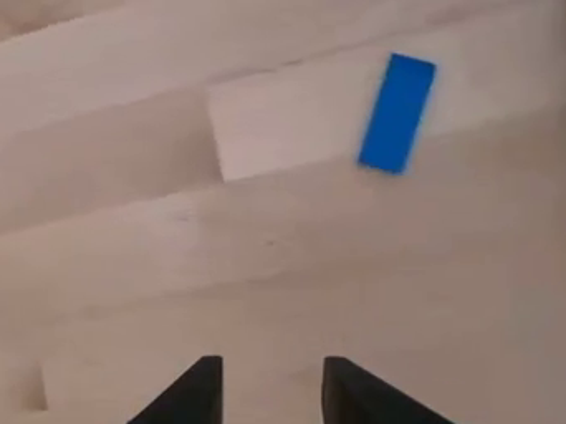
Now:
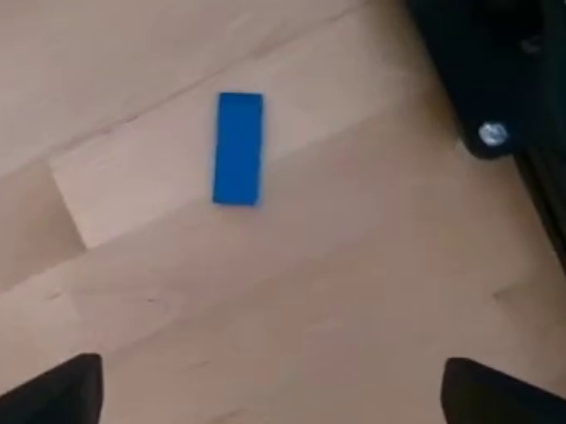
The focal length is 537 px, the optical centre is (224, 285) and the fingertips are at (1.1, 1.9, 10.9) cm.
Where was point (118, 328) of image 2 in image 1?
[232, 263]
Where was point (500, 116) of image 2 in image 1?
out of view
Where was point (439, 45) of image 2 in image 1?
out of view
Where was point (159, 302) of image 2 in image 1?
[277, 247]
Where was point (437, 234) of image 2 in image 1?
out of view
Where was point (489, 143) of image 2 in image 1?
out of view
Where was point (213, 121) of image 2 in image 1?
[377, 82]
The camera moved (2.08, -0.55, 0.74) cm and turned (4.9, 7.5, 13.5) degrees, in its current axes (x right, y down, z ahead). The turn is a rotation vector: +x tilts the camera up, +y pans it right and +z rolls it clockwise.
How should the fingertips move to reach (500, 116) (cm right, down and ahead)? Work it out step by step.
In image 1: out of view, so can't triangulate
Depth ≈ 20.7 cm
Right of the camera = (x - centre x) × depth / focal length = (500 - 224) × 20.7 / 537 = 10.6 cm
Down from the camera = (y - centre y) × depth / focal length = (116 - 285) × 20.7 / 537 = -6.5 cm
Offset = (right, down, depth) - fingertips = (10.6, -6.5, 20.7) - (1.1, 1.9, 10.9) = (9.5, -8.4, 9.8) cm
Between the fingers? no
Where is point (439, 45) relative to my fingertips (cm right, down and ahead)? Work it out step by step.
In image 1: out of view, so can't triangulate
Depth ≈ 20.8 cm
Right of the camera = (x - centre x) × depth / focal length = (439 - 224) × 20.8 / 537 = 8.3 cm
Down from the camera = (y - centre y) × depth / focal length = (45 - 285) × 20.8 / 537 = -9.3 cm
Offset = (right, down, depth) - fingertips = (8.3, -9.3, 20.8) - (1.1, 1.9, 10.9) = (7.2, -11.2, 9.9) cm
Between the fingers? no
